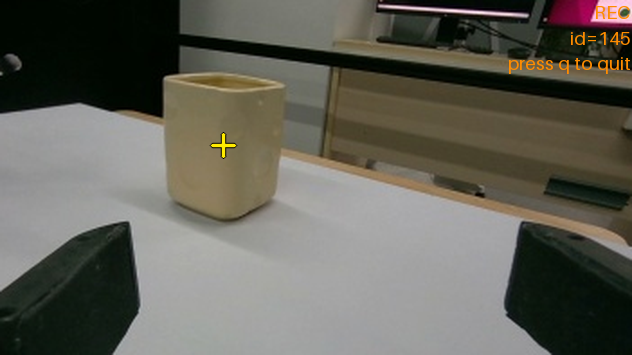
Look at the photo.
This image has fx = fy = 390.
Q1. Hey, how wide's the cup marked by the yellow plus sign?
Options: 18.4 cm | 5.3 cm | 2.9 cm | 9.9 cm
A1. 9.9 cm

